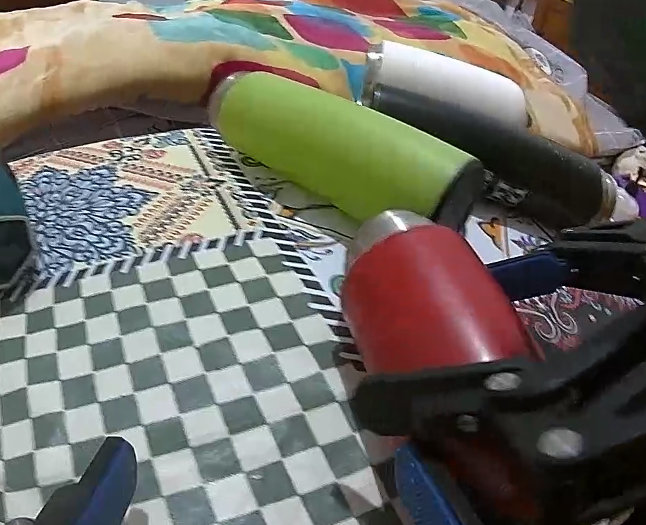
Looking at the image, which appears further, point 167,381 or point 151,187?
point 151,187

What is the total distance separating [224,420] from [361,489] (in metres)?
0.057

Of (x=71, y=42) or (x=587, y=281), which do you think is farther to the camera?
(x=71, y=42)

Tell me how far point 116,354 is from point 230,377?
0.164 feet

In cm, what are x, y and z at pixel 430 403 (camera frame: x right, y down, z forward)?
(2.7, 3.3, 9.8)

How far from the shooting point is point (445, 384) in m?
0.098

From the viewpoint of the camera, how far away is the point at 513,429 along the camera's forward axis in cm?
7.6

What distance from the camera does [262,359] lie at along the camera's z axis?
0.564ft

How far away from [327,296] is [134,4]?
103.5cm

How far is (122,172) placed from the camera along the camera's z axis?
0.267 m

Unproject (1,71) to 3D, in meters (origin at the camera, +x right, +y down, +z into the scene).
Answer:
(-0.393, -0.270, 0.396)

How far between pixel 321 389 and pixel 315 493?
0.044 metres

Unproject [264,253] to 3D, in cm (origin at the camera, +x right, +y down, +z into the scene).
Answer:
(-3.0, -0.5, 22.2)

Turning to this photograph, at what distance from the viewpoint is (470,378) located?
0.095m

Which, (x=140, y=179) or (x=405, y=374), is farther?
(x=140, y=179)

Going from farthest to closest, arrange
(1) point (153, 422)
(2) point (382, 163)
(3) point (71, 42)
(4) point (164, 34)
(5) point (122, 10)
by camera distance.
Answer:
(5) point (122, 10) > (4) point (164, 34) > (3) point (71, 42) > (2) point (382, 163) > (1) point (153, 422)

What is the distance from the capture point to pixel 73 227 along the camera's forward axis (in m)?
0.217

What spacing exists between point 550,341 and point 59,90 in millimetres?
515

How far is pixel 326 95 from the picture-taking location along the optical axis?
25.3 centimetres

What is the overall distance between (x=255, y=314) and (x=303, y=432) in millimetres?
61

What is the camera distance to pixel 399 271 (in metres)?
0.142

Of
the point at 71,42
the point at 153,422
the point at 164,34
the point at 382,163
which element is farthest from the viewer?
the point at 164,34

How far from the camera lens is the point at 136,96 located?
45.4 centimetres
